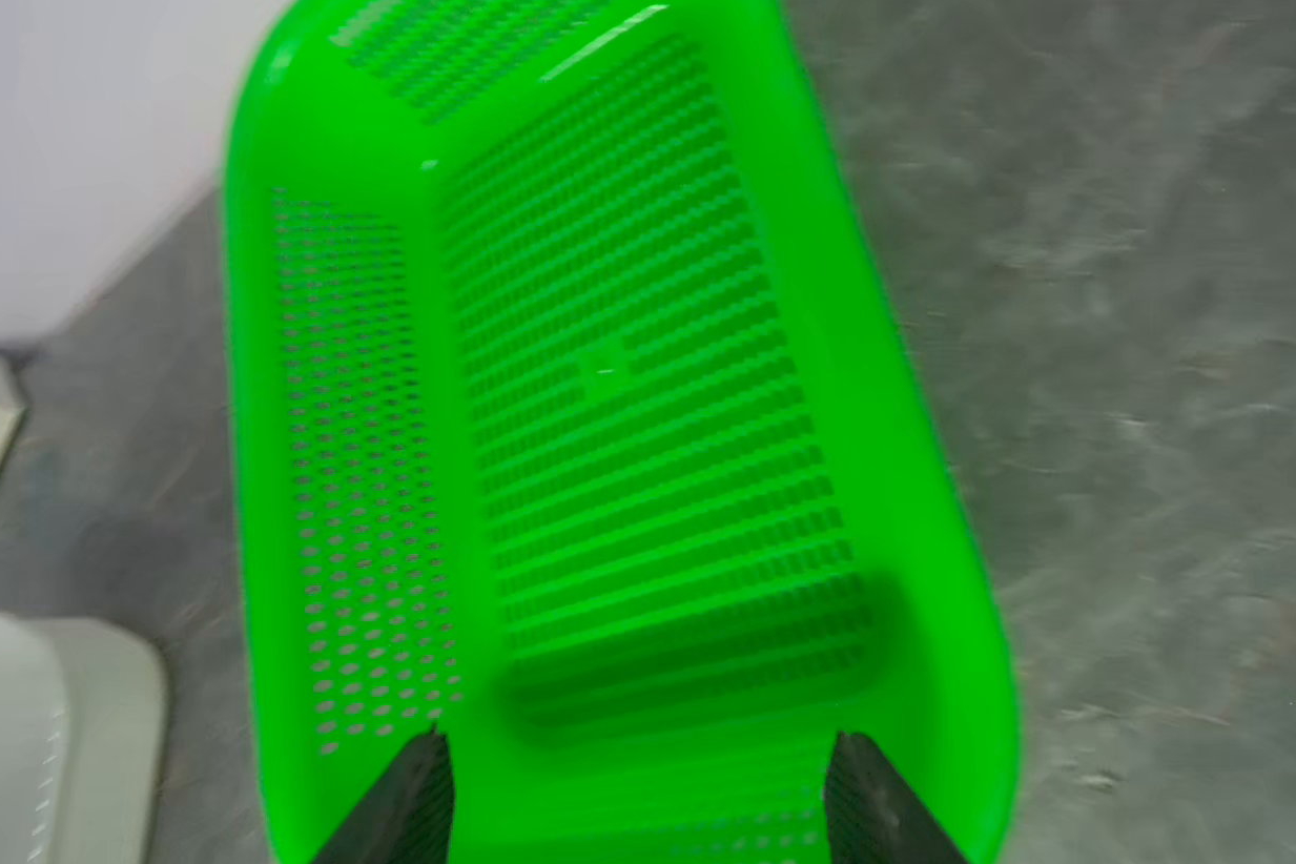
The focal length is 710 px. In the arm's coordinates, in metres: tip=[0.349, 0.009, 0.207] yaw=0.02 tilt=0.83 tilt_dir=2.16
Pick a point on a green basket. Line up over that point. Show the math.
Green basket: pixel (607, 536)
Going straight down, the gripper lands at: (893, 618)
Error right in the picture ~ -0.121 m
Error up in the picture ~ 0.026 m
Picture right, in the arm's axes = (cos(yaw), sin(yaw)) = (cos(0.02), sin(0.02)) = (1.000, 0.020)
Picture up, in the arm's axes = (-sin(yaw), cos(yaw)) = (-0.020, 1.000)
Move = error right * picture right + error up * picture up = -0.121 * (1.000, 0.020) + 0.026 * (-0.020, 1.000) = (-0.122, 0.024) m
Target = tip + move = (0.349, 0.009) + (-0.122, 0.024) = (0.227, 0.033) m
Distance to move = sqrt((-0.122)**2 + 0.024**2) = 0.124 m
Lined up before moving (within 0.02 m)? 0.124 >= 0.02, so no
